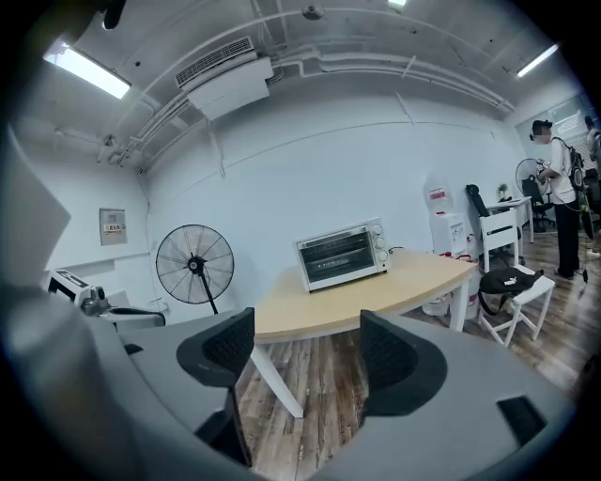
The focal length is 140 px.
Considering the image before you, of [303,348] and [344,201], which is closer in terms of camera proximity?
[303,348]

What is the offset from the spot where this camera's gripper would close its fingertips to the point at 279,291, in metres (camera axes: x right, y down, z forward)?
(-0.127, 0.245, 0.693)

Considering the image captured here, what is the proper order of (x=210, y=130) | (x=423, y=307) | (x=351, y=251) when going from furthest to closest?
(x=210, y=130) > (x=423, y=307) > (x=351, y=251)

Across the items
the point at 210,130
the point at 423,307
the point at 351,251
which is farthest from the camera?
the point at 210,130

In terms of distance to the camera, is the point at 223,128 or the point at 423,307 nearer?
the point at 423,307

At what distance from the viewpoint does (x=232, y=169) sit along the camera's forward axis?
1589 millimetres

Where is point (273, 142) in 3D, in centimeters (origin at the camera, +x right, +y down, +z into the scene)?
(-34.8, -120.5, 151.3)

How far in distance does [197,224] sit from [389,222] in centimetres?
242.6

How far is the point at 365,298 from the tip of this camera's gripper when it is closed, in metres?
0.47

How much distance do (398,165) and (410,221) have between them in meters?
0.67

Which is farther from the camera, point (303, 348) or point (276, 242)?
point (276, 242)

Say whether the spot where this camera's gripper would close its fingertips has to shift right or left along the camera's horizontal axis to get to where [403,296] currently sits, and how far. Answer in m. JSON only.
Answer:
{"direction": "right", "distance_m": 0.343}

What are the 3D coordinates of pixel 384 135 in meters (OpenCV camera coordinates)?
(1.007, -1.289, 1.358)

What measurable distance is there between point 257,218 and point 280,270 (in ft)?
2.14

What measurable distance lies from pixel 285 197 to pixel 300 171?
341mm

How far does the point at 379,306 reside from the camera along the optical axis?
39.4 cm

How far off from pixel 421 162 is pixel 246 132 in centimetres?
226.6

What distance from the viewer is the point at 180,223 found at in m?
1.74

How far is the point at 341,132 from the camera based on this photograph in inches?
55.99

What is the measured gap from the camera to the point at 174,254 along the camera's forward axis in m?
1.13

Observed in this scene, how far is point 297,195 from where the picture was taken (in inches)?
59.95

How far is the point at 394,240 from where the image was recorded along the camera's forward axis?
143.2 centimetres

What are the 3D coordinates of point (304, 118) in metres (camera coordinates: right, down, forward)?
(0.031, -1.529, 1.454)

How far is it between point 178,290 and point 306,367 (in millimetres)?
1409

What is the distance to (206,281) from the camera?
4.205 ft

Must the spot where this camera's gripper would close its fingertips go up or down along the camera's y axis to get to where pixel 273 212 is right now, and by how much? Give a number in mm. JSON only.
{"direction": "up", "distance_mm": 371}

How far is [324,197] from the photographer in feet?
4.89
